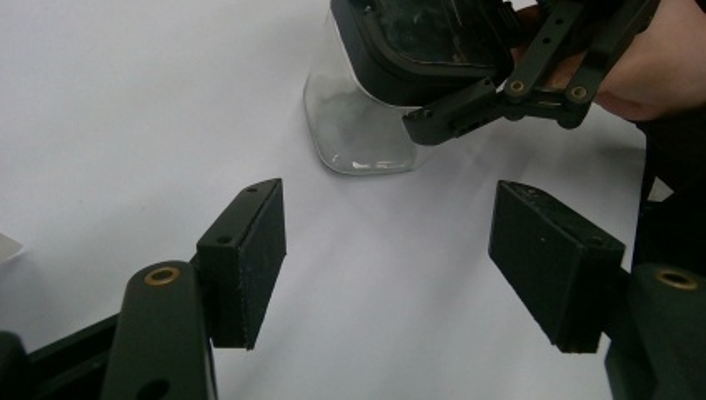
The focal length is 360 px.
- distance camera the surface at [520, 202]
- about 9 cm
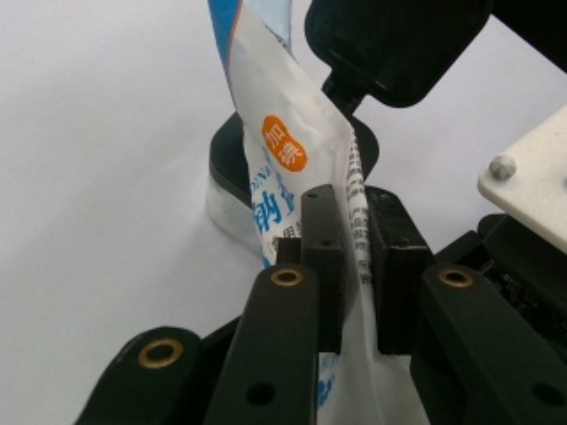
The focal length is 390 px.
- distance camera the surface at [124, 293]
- about 23 cm
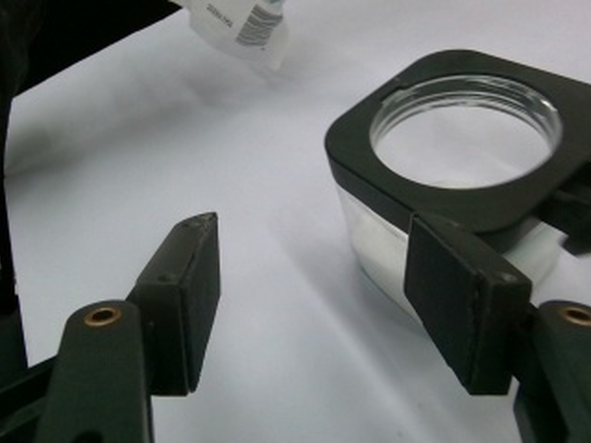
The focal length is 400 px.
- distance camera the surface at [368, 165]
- about 13 cm
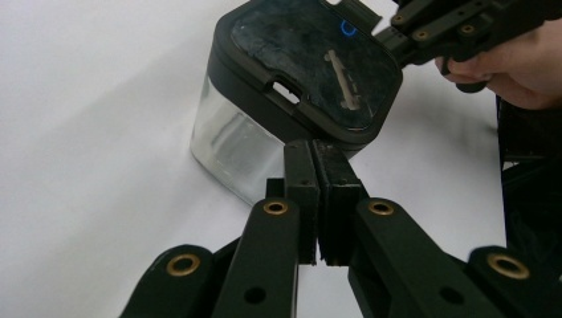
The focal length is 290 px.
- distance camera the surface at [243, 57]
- about 10 cm
